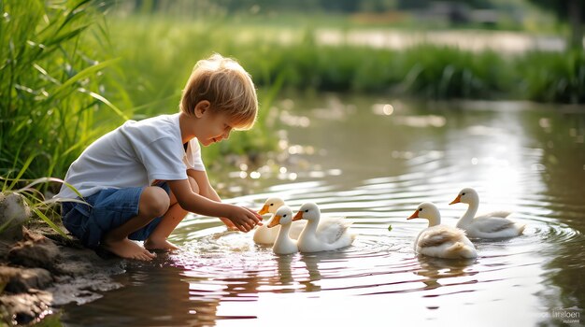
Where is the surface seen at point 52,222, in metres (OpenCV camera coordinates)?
(-1.20, 0.30, 4.84)

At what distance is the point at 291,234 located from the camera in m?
5.46

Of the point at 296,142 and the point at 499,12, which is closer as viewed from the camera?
the point at 296,142

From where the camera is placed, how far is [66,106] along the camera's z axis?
5598 millimetres

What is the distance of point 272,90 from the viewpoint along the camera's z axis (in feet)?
28.1

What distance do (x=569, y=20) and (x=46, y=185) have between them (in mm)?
13235

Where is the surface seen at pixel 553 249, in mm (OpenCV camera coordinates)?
(1331, 440, 4938)

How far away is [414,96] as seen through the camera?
46.4 feet

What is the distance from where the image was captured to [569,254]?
4.82 metres

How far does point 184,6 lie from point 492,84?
534cm

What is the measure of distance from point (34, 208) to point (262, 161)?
395cm

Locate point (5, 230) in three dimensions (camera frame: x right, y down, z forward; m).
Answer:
(-1.31, 0.30, 4.41)

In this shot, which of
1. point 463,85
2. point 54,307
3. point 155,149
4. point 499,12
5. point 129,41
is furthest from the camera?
point 499,12

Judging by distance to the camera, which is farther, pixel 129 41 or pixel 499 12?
pixel 499 12

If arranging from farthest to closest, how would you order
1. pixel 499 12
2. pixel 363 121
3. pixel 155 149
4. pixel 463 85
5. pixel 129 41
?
pixel 499 12 > pixel 463 85 > pixel 363 121 > pixel 129 41 > pixel 155 149

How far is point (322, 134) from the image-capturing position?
10453mm

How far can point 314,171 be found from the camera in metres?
7.83

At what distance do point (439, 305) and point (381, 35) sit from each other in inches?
756

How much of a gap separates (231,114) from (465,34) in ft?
51.0

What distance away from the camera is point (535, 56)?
1374 centimetres

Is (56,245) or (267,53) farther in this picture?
(267,53)

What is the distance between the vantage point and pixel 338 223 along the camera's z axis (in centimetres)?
514

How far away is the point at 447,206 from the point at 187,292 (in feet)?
8.42
